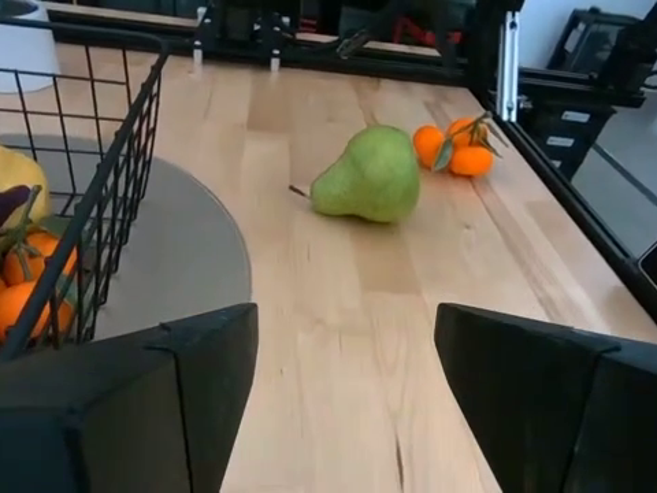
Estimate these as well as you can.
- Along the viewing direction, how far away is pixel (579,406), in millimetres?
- Around 66 mm.
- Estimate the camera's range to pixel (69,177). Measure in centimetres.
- It's 38 cm away.
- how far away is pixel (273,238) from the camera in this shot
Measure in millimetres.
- Estimated at 362 mm.
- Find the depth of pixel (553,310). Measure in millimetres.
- That's 345 mm.
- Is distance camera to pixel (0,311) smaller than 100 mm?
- No
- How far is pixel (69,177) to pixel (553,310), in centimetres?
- approx 42 cm
